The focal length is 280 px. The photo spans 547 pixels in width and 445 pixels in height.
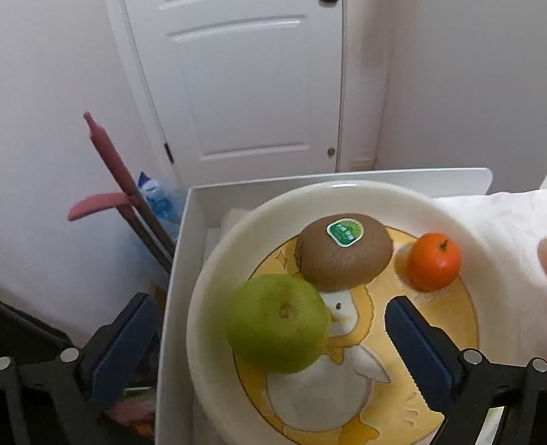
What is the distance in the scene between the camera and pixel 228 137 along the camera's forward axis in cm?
113.1

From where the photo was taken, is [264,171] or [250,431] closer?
[250,431]

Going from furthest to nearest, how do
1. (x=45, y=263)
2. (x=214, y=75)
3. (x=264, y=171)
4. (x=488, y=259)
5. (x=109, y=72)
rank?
(x=264, y=171), (x=214, y=75), (x=109, y=72), (x=45, y=263), (x=488, y=259)

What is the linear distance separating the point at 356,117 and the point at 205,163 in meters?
0.693

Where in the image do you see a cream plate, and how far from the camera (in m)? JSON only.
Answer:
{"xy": [201, 302], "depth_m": 0.142}

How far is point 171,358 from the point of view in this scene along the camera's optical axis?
0.411 ft

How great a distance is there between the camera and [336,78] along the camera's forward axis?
0.947 metres

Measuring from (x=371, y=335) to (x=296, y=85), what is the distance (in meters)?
1.003

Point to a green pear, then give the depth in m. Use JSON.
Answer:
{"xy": [278, 323], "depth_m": 0.117}

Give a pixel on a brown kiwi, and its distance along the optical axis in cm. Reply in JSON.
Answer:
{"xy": [343, 252], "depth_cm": 15.1}

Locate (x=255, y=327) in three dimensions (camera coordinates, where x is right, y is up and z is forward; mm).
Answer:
(-8, -46, 116)

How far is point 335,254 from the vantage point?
5.95 inches

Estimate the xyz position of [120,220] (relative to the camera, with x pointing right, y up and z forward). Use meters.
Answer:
(-0.502, 0.005, 0.822)

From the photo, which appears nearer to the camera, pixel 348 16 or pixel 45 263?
pixel 45 263

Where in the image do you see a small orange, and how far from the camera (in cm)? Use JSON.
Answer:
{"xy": [433, 260], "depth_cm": 15.1}

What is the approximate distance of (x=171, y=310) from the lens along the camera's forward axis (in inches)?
5.47

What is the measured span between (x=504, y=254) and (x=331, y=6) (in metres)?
0.931

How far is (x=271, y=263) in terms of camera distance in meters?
0.186

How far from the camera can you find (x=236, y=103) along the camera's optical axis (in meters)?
1.009

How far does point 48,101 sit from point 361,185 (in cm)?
71.6

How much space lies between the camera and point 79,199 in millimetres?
618
